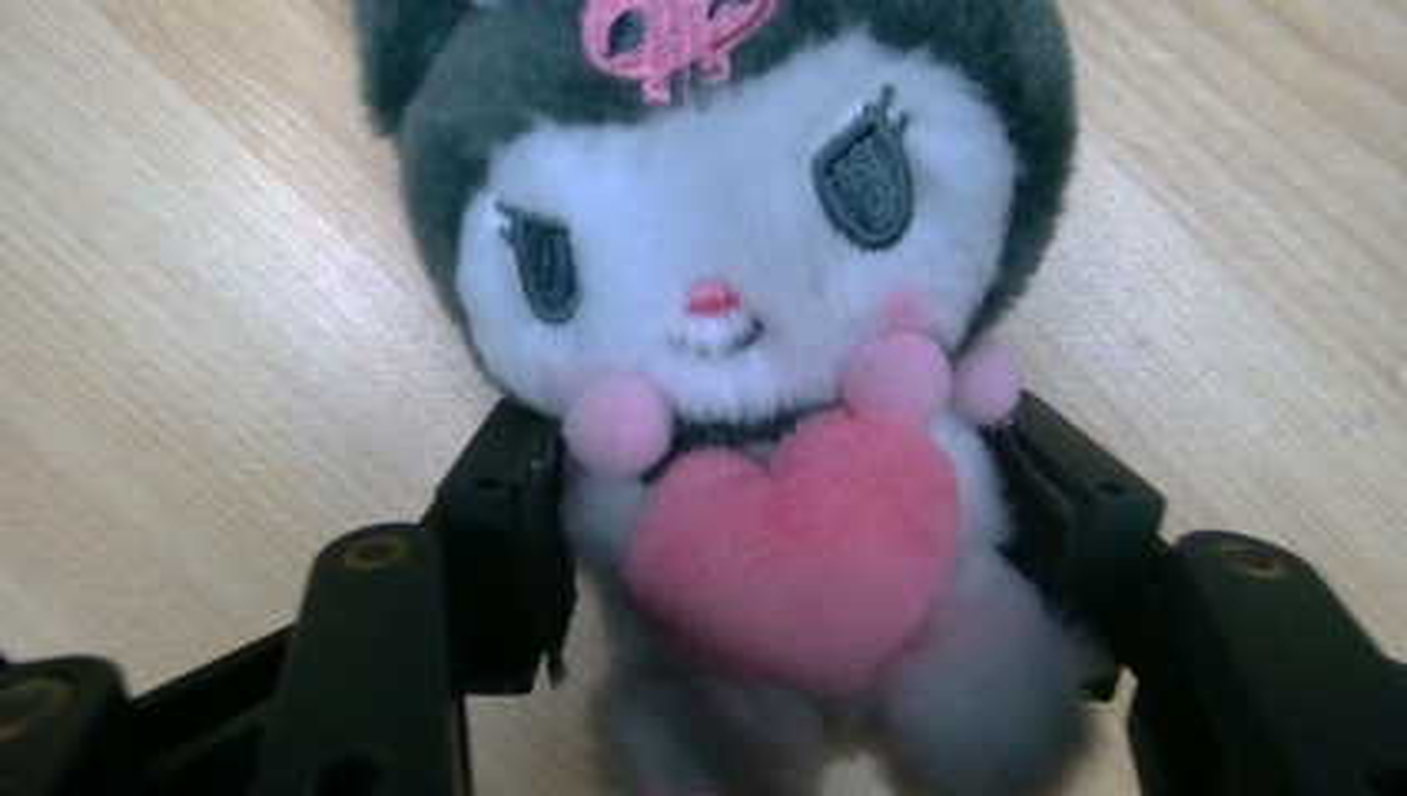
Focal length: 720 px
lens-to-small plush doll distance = 70 millimetres
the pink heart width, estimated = 30 millimetres
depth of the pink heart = 70 millimetres
